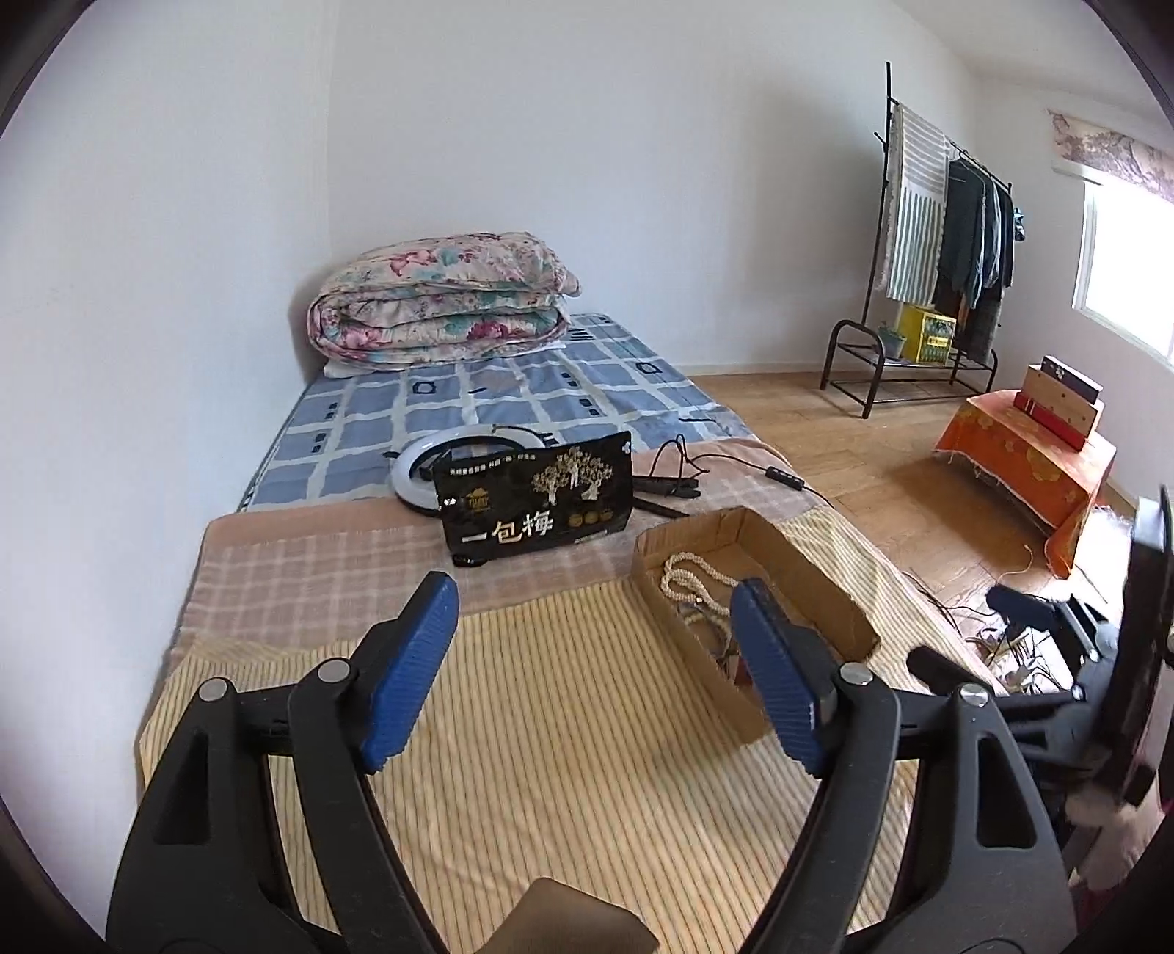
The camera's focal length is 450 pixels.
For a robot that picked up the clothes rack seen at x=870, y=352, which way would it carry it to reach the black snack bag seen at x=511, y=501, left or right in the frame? left
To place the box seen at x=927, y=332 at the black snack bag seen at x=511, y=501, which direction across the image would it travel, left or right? left
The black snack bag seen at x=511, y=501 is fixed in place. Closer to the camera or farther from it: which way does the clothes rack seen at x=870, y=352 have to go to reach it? closer
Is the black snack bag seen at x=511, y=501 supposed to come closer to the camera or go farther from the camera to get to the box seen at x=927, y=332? farther
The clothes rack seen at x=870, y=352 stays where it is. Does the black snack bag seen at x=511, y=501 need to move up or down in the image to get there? up
